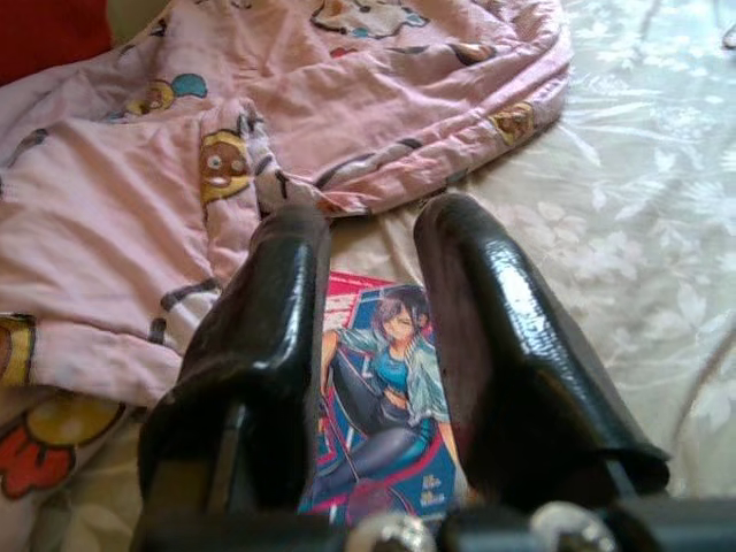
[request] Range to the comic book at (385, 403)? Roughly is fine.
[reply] 34cm
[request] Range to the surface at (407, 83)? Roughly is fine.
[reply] 55cm
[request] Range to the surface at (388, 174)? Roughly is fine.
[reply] 47cm
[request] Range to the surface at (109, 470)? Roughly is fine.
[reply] 31cm
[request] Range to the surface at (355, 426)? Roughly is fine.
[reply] 32cm
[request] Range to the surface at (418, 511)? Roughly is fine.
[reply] 29cm
